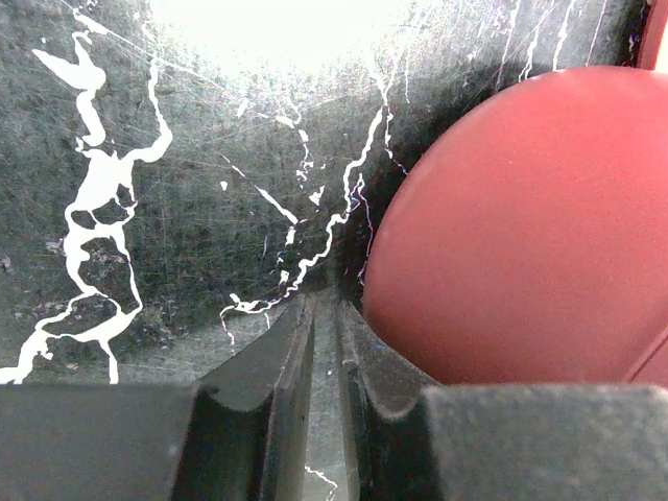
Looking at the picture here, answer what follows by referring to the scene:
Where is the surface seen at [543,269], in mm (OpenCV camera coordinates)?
(42, 4, 90)

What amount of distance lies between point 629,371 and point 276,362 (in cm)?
6.2

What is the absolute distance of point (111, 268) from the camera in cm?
12.5

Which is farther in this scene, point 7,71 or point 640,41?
point 640,41

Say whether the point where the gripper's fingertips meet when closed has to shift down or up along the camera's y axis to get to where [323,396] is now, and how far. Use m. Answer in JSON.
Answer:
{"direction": "down", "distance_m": 0.042}

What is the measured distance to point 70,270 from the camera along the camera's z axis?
0.120 meters

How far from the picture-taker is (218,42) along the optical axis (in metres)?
0.110

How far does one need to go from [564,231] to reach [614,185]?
0.013 meters

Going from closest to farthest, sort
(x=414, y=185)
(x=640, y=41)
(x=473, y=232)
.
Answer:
(x=473, y=232), (x=414, y=185), (x=640, y=41)

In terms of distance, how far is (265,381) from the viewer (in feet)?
0.266

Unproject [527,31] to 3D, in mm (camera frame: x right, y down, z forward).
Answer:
(63, -71, 147)

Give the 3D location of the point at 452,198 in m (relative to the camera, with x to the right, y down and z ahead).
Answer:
(0.030, -0.013, 0.114)

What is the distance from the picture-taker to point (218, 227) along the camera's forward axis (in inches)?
5.23

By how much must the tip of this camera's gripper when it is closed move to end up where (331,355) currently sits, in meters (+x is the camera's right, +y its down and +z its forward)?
(0.003, 0.022, 0.030)

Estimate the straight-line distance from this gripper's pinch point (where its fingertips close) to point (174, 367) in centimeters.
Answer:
5.4

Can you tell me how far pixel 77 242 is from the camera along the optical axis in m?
0.118

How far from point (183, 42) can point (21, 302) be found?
0.080m

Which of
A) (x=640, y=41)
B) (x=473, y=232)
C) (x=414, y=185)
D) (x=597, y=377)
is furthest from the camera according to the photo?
(x=640, y=41)

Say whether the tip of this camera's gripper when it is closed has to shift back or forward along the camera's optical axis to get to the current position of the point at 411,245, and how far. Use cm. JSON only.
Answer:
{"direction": "back", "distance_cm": 2.9}

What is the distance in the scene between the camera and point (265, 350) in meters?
0.098

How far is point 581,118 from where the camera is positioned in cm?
10.2

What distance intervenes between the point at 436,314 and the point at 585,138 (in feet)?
0.168

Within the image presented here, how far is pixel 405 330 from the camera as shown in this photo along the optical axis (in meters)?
0.118

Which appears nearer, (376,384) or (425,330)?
(376,384)

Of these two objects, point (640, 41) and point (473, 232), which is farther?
point (640, 41)

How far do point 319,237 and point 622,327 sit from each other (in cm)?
9.3
